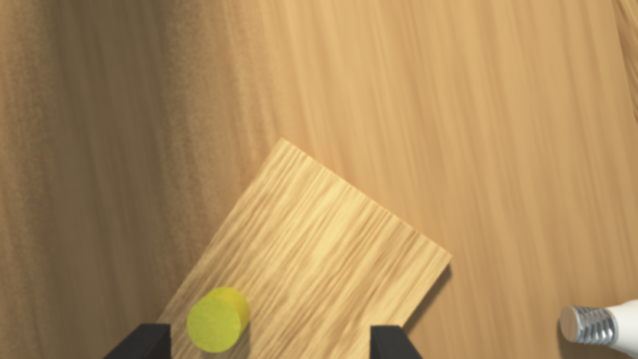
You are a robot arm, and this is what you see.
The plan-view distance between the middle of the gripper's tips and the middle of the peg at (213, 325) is 3 centimetres.
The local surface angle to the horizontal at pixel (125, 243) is 0°.
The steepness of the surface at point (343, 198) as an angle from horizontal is 0°.
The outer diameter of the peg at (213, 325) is 2 centimetres.
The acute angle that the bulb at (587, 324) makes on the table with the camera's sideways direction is 4°.
